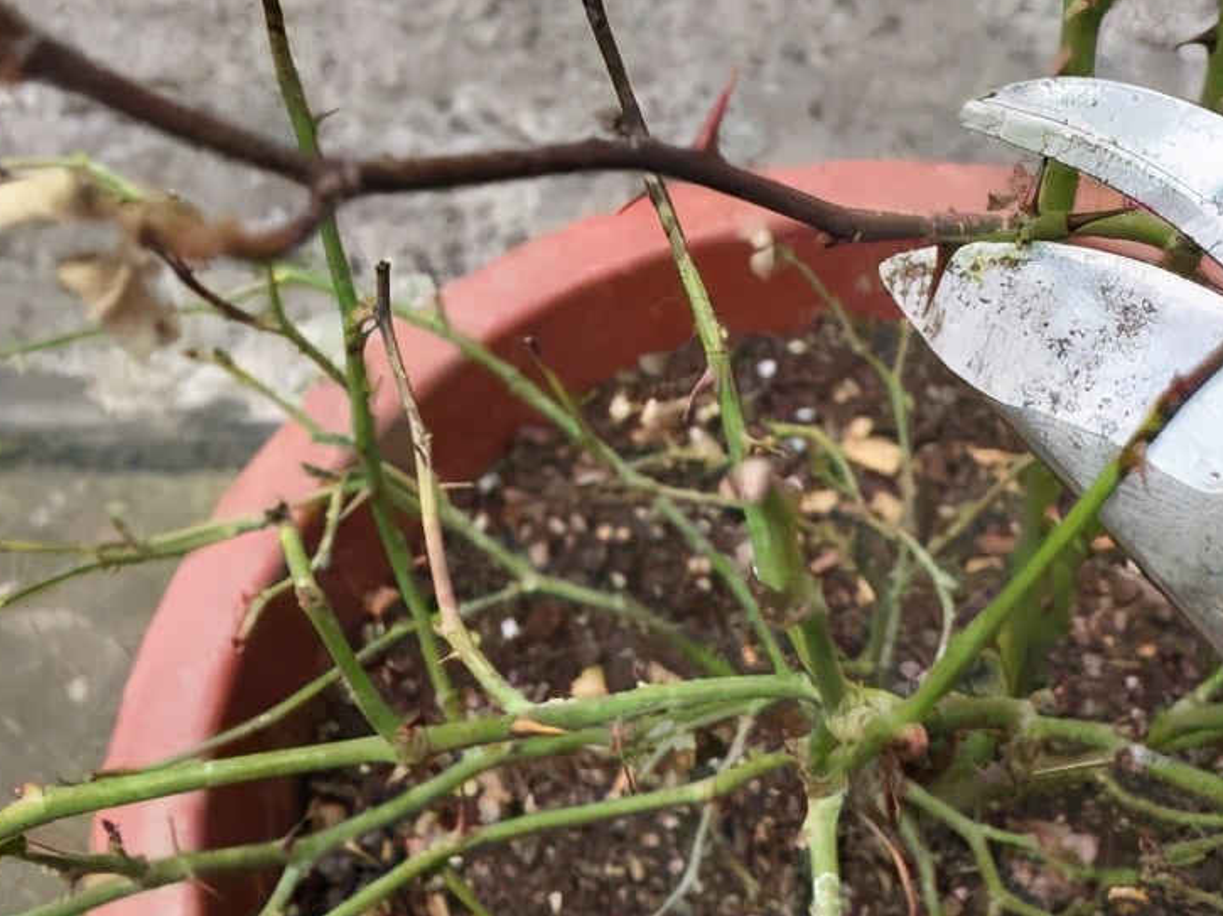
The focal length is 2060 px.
the dried twig at (431, 513) aperture needed: 0.2 centimeters.
longest extent of the dried twig at (431, 513): 4.7 centimeters.
greater camera distance (the dried twig at (431, 513), the thorny stem at (329, 223)): The dried twig.
